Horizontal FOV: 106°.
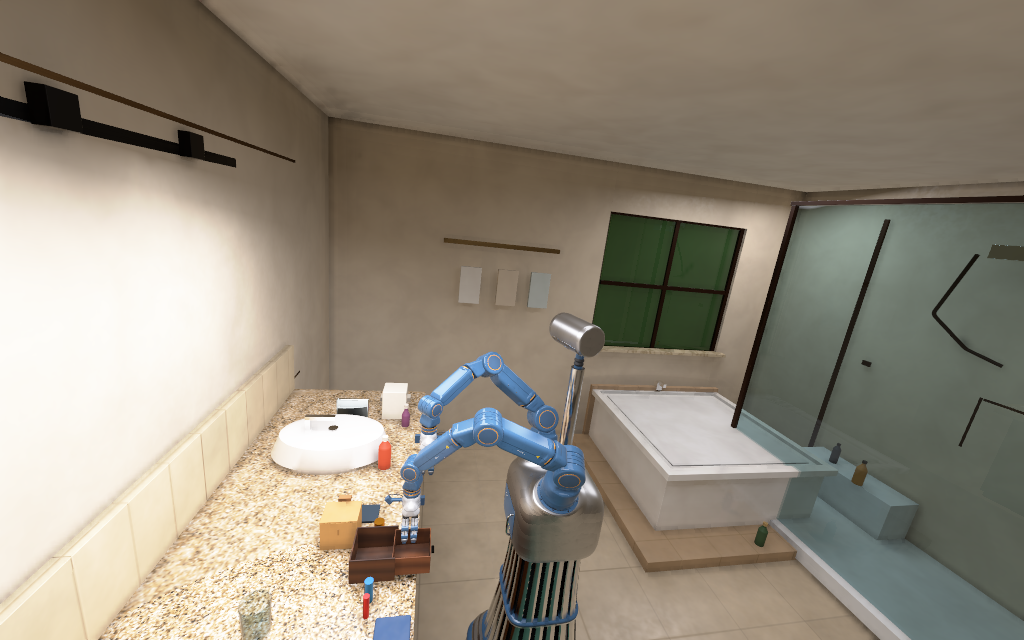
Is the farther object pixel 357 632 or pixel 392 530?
pixel 392 530

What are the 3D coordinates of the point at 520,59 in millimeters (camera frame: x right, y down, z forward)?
(33, -1004, 1507)

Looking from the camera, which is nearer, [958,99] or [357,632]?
[357,632]

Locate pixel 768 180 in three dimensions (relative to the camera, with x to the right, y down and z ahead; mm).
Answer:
(2294, -1247, 3496)

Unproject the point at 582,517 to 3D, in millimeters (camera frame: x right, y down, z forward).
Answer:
(260, 728, 1440)

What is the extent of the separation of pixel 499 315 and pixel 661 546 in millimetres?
2176

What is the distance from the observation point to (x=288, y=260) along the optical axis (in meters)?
2.317

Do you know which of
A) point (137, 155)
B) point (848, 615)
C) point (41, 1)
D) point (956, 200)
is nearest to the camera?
point (41, 1)

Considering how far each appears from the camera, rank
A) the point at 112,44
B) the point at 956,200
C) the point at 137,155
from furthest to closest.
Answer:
1. the point at 956,200
2. the point at 137,155
3. the point at 112,44

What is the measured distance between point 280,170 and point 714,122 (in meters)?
2.304

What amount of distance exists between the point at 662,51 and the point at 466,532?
2850 mm

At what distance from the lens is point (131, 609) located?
3.593ft

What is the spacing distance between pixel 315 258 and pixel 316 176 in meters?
0.574

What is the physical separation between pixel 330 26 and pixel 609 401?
10.935 feet

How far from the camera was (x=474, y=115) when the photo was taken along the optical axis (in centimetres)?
242.8

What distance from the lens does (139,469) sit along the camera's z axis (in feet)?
3.888

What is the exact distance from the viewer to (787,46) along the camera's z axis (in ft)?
3.881

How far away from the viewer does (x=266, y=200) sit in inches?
77.29

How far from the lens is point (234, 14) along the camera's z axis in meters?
1.406

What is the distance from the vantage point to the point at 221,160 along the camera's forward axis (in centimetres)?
153.1

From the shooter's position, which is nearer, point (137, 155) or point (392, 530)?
point (137, 155)

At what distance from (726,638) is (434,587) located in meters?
1.656

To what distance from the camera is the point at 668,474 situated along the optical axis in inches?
103.00
